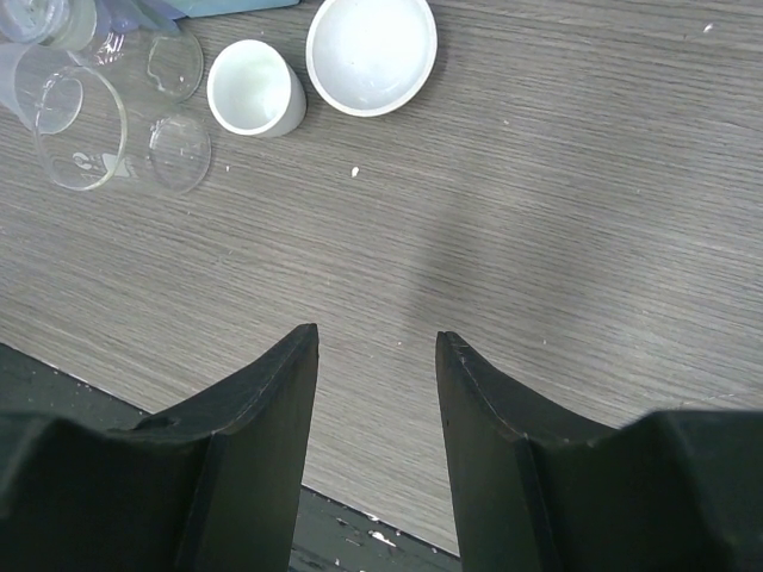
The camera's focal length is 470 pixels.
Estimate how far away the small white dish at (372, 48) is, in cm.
23.5
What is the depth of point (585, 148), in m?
0.22
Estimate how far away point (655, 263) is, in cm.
21.8
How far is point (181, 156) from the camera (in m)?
0.28
